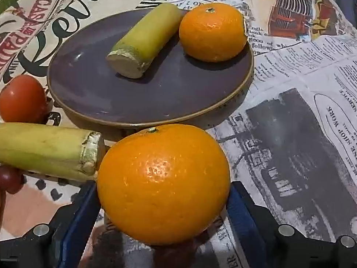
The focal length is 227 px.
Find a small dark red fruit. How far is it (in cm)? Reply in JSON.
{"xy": [8, 177], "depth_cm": 14.0}
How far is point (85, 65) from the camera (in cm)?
21.4
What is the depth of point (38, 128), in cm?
14.1
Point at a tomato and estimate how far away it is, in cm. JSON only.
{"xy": [21, 98], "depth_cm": 16.4}
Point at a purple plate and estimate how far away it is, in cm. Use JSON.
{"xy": [168, 92], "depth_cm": 18.0}
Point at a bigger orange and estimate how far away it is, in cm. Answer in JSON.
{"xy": [163, 182], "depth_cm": 8.9}
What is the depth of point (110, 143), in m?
0.160
